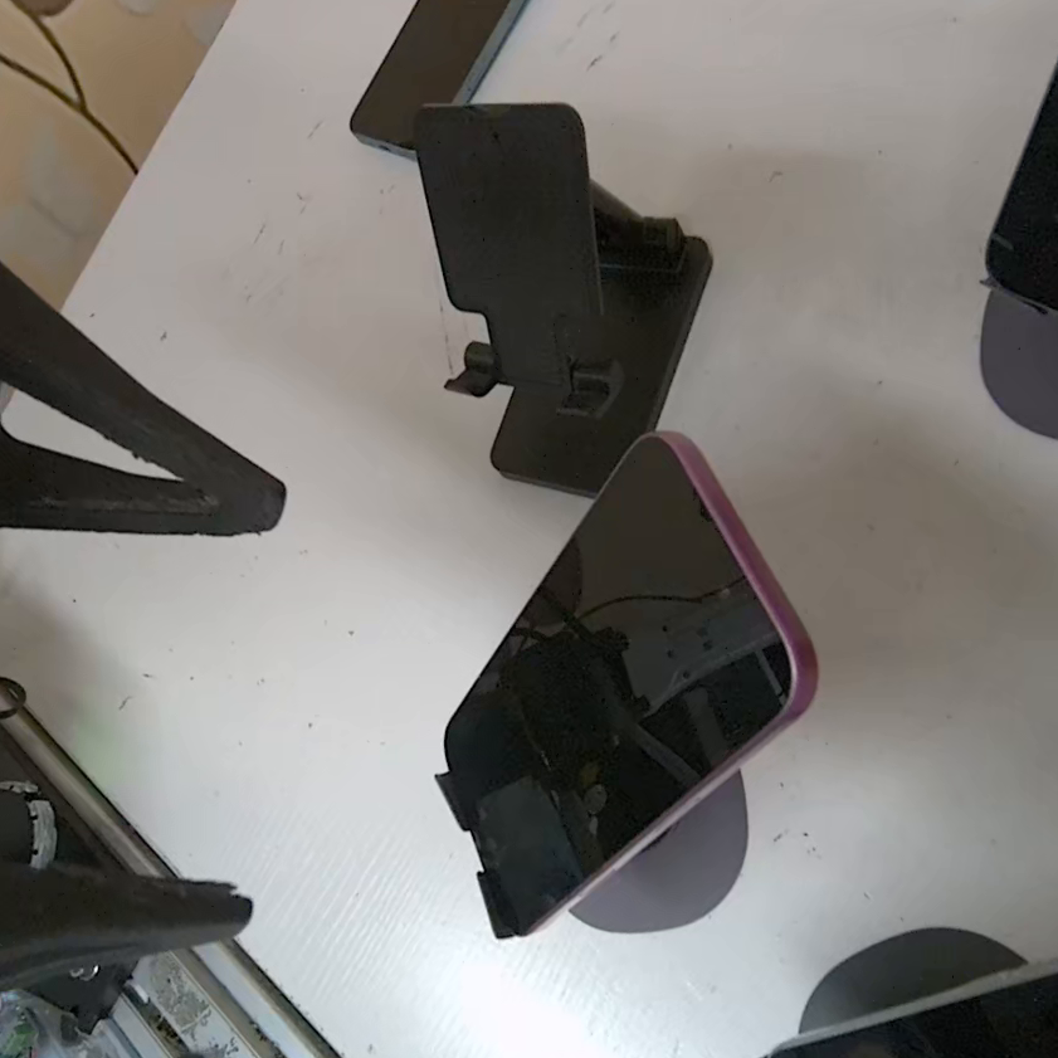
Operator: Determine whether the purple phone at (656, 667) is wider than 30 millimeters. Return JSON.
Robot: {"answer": true}
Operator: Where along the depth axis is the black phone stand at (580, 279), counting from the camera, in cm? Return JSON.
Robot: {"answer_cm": 29.1}
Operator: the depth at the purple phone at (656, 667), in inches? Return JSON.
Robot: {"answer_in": 7.9}
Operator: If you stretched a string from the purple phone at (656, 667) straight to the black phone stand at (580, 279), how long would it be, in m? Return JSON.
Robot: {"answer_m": 0.150}
